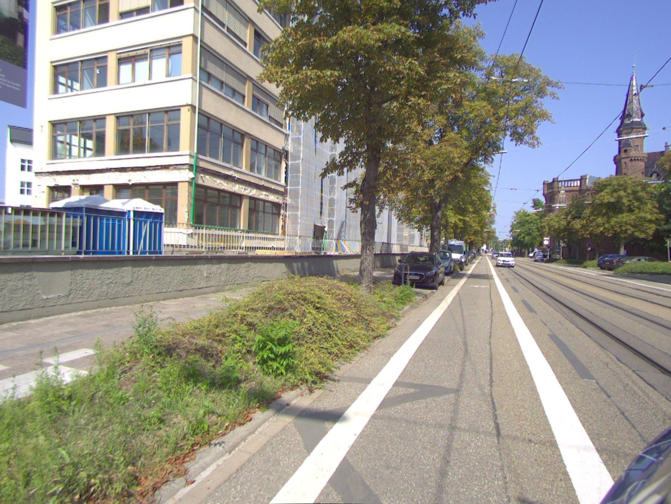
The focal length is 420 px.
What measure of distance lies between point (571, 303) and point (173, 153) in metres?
20.7

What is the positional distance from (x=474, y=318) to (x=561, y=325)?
1610 mm

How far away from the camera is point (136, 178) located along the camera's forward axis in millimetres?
24323

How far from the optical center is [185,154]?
23.1 meters

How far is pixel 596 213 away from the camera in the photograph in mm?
50043

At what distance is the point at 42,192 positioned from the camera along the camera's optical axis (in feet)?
89.5

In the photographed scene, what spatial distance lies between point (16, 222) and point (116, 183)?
1965cm

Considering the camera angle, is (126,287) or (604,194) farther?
(604,194)

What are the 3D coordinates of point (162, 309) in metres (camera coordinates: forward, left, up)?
(7.83, 3.30, -1.05)

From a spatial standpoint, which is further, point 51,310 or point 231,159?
point 231,159

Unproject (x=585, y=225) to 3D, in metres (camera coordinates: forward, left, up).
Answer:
(59.58, -34.83, 3.61)

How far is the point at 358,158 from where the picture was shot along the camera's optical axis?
10812 mm

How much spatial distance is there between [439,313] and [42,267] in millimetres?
7972

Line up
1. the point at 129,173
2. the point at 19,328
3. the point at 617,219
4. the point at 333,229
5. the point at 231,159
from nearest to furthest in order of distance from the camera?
1. the point at 19,328
2. the point at 129,173
3. the point at 231,159
4. the point at 333,229
5. the point at 617,219

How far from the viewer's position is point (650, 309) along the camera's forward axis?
1133 centimetres

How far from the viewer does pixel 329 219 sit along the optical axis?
42515 millimetres

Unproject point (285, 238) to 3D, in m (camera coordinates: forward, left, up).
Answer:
(34.73, 4.19, 1.07)

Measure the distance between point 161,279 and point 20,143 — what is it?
3261 inches

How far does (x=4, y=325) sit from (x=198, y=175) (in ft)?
62.6

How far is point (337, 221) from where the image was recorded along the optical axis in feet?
131

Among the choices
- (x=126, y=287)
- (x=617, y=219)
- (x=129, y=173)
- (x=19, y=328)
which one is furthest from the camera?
(x=617, y=219)

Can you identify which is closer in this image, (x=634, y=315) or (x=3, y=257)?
(x=3, y=257)

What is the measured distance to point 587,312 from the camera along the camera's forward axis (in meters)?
10.5
